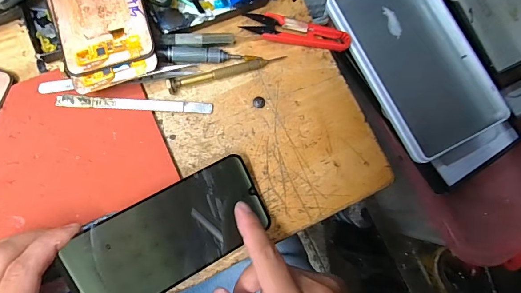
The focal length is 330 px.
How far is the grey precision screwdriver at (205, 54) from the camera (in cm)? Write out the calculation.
Edges: (156, 54), (242, 56)
True span across the line of sight ≈ 7.5 cm
Span in pixels = sqrt((242 - 156)^2 + (56 - 54)^2) = 86 px
Distance from the camera = focal length * true span / span in pixels = 330 * 7.5 / 86 = 28.8 cm
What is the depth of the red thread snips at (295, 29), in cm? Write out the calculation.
Edges: (239, 26), (348, 48)
True span across the line of sight ≈ 10.1 cm
Span in pixels = sqrt((348 - 239)^2 + (48 - 26)^2) = 111 px
Distance from the camera = focal length * true span / span in pixels = 330 * 10.1 / 111 = 30.0 cm
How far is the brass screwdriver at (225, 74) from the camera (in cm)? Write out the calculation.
Edges: (168, 91), (286, 56)
True span across the line of sight ≈ 10.8 cm
Span in pixels = sqrt((286 - 168)^2 + (91 - 56)^2) = 123 px
Distance from the camera = focal length * true span / span in pixels = 330 * 10.8 / 123 = 29.0 cm
